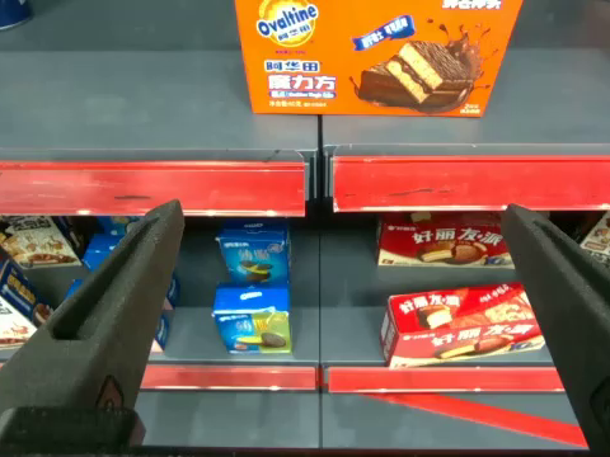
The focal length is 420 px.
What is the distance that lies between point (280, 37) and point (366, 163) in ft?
0.338

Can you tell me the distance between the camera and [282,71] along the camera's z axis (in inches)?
11.73

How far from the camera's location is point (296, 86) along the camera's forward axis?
1.004ft

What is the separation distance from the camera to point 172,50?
375 millimetres

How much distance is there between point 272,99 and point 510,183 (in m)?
0.186

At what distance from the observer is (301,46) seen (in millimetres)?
282

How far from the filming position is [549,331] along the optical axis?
0.098 metres

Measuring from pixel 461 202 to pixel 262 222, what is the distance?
35.2 centimetres

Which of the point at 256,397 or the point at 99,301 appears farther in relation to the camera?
the point at 256,397

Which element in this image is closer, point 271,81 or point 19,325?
point 271,81

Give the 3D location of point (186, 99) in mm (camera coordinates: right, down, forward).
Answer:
(-95, -104, 335)

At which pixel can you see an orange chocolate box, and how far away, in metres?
(375, 53), 0.283 metres

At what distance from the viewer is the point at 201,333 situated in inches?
25.32

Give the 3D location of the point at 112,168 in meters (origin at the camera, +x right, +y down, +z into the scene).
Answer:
(-0.139, -0.044, 0.303)

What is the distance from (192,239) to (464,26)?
0.589 m

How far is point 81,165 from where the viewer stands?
1.001 feet

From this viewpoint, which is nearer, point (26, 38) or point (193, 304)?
point (26, 38)

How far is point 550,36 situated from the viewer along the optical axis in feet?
1.243
